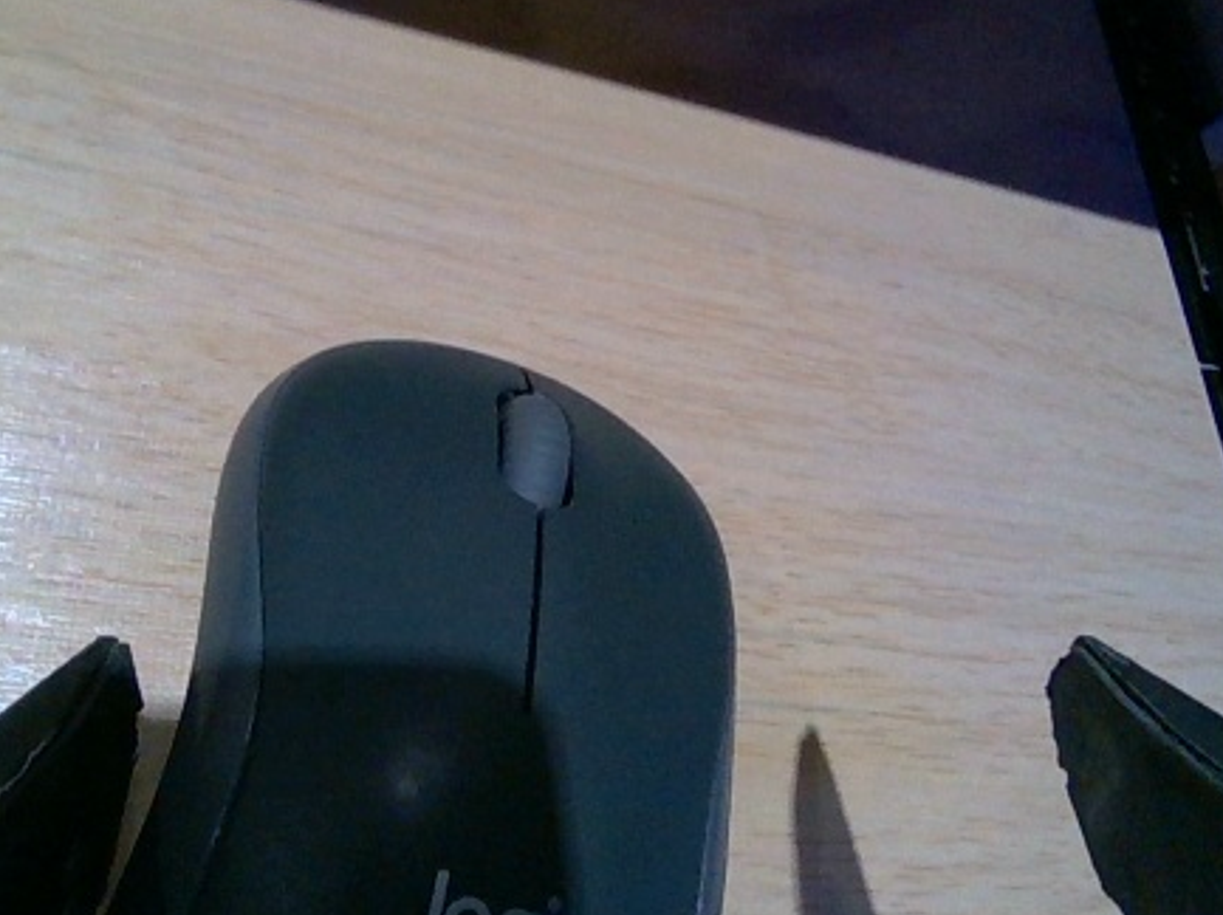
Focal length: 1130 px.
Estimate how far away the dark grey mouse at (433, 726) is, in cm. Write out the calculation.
True span ≈ 4.8 cm
Endpoints: (185, 711), (729, 745)
Span in the image = √((729 − 185)² + (745 − 711)²) = 545 px
Distance from the camera = focal length × true span ÷ span in the image = 1130 × 4.8 ÷ 545 = 10.0 cm
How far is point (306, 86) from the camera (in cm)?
16.6
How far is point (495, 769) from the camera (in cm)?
9.1
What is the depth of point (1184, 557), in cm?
18.9
